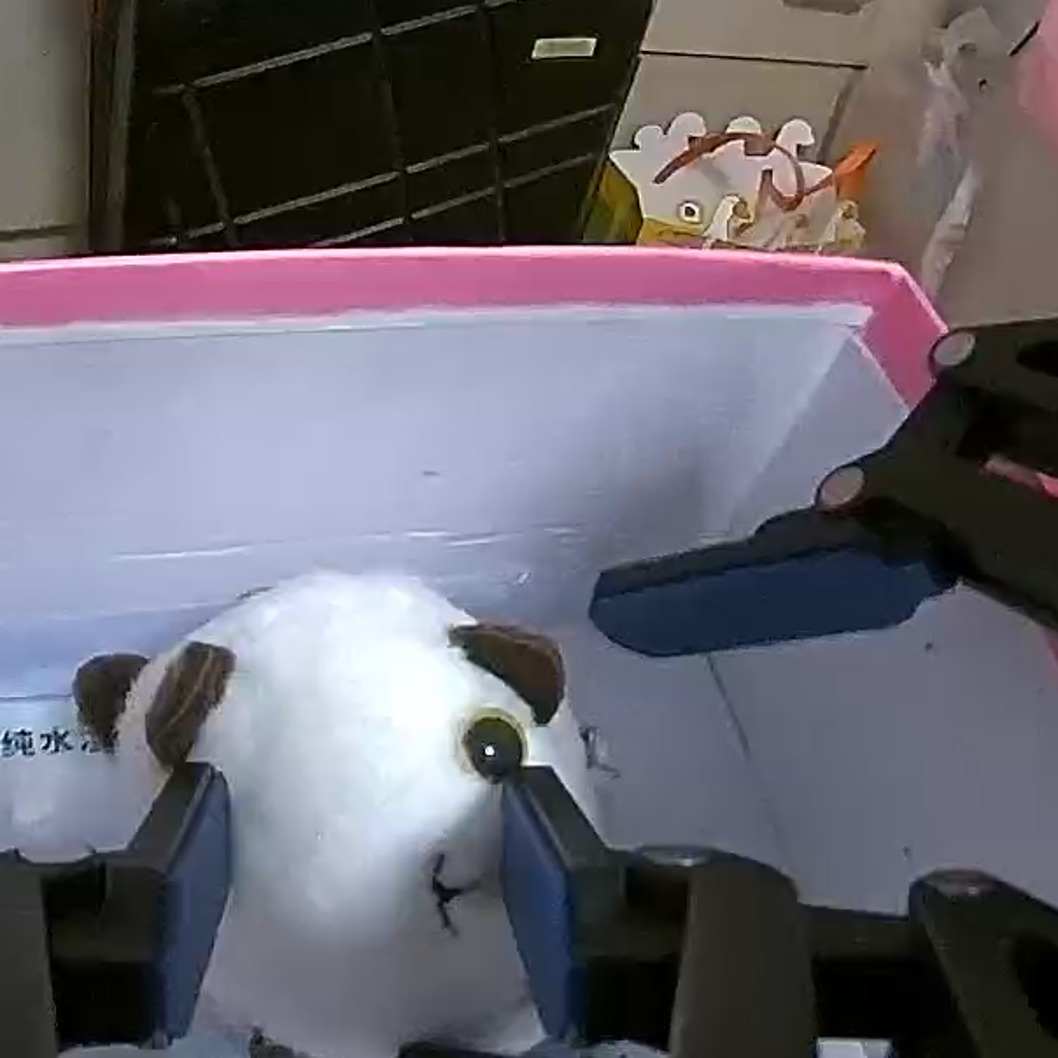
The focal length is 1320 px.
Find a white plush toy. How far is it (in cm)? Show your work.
Location: (358, 719)
Edge pixels: (282, 586), (456, 1033)
Apparent size = sqrt((456 - 282)^2 + (1033 - 586)^2) = 480 px
True size ≈ 6.4 cm
Distance = focal length * true size / apparent size = 1320 * 6.4 / 480 = 17.6 cm
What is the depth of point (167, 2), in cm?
72.4
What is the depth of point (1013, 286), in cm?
111.2
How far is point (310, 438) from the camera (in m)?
0.220
